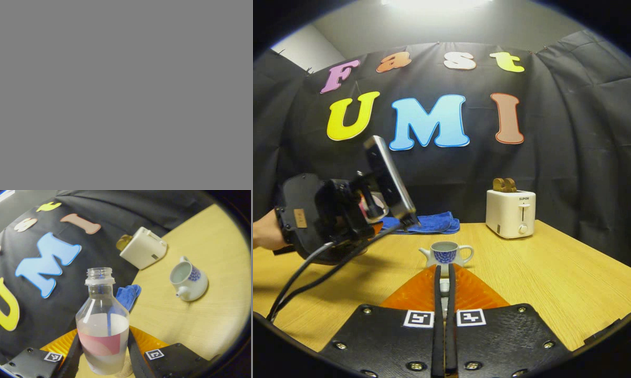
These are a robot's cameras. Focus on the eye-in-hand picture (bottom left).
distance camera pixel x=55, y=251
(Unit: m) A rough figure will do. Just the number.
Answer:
0.47
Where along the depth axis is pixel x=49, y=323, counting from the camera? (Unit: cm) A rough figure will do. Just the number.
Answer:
40
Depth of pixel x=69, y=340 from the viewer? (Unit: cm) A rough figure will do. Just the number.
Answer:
9
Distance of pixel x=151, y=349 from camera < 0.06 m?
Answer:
No
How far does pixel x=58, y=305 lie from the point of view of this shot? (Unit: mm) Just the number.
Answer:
446
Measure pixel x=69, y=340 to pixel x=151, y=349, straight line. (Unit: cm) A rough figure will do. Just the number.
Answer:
9
